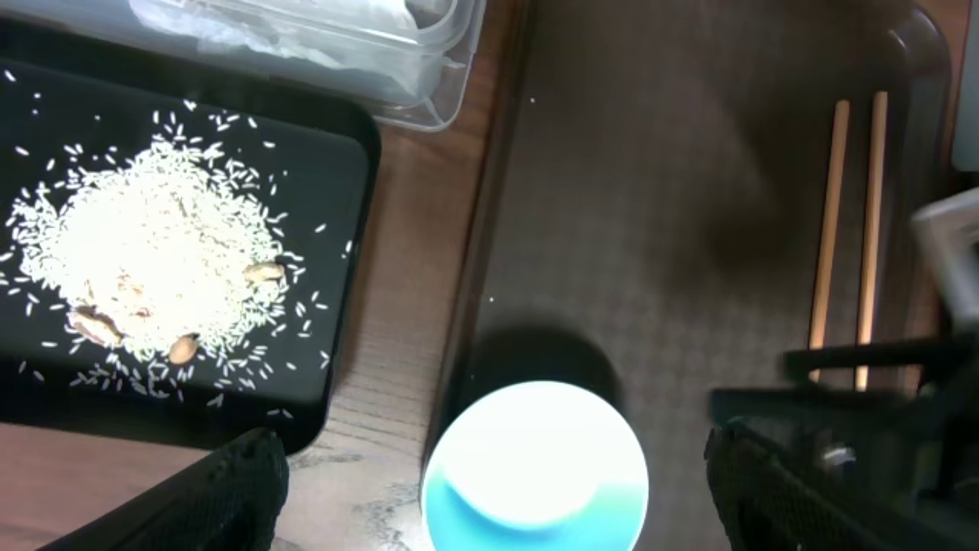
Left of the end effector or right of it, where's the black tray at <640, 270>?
right
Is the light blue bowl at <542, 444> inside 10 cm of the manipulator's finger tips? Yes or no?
no
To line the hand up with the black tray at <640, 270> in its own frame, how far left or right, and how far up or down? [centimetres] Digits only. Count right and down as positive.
(9.3, 6.4)
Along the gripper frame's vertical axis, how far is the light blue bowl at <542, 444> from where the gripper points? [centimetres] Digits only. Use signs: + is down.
14.7
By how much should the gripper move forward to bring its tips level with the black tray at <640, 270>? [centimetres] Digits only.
21.6
